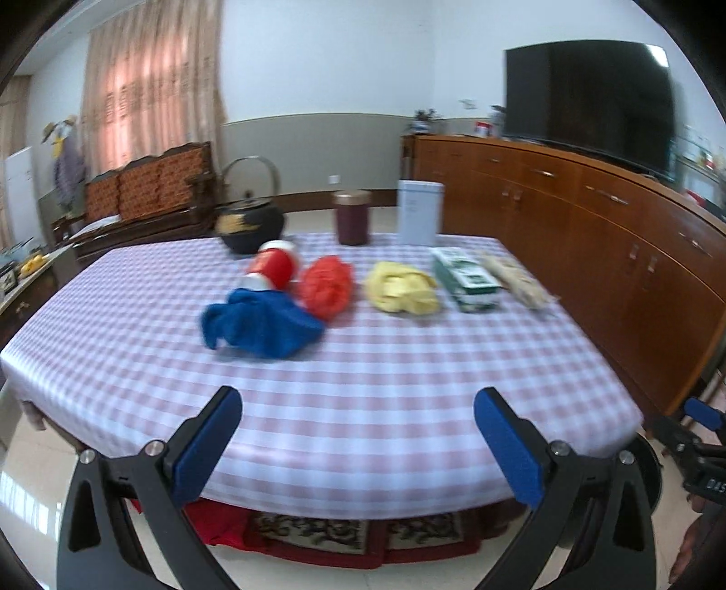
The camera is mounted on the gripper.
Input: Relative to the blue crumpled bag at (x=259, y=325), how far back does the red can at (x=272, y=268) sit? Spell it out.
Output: eight centimetres
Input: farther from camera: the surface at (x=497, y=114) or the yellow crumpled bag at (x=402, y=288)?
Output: the surface at (x=497, y=114)
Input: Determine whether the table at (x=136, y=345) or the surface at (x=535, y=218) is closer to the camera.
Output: the table at (x=136, y=345)
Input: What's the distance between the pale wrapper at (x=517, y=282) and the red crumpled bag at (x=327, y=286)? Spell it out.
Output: twenty-six centimetres
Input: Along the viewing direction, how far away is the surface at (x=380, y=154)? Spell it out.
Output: two hundred forty centimetres
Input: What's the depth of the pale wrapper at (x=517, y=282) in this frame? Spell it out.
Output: thirty-four centimetres
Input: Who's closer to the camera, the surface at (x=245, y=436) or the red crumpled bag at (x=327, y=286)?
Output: the surface at (x=245, y=436)
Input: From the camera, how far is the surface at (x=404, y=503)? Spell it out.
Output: seventeen centimetres
